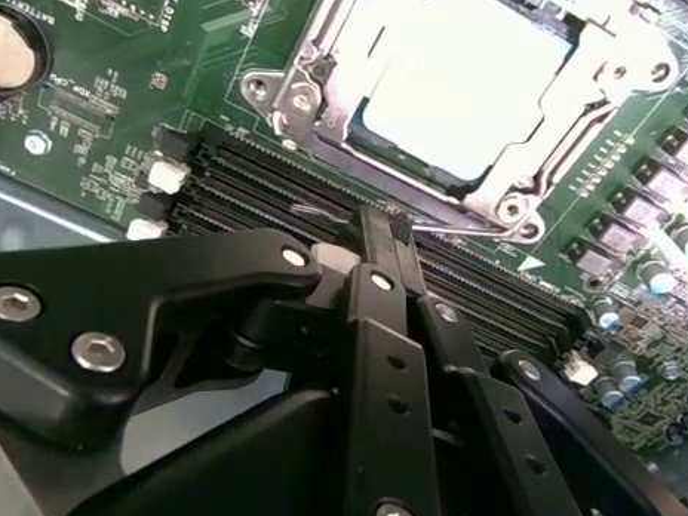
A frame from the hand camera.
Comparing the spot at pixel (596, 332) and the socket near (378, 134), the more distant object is the spot at pixel (596, 332).
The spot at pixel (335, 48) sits 6.1 inches from the camera.
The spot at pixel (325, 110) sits 6.4 inches from the camera.
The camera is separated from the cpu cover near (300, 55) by 6.1 inches.
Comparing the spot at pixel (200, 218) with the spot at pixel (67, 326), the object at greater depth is the spot at pixel (200, 218).
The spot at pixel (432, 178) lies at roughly 6.9 inches from the camera.
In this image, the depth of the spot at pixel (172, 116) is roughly 6.7 inches.
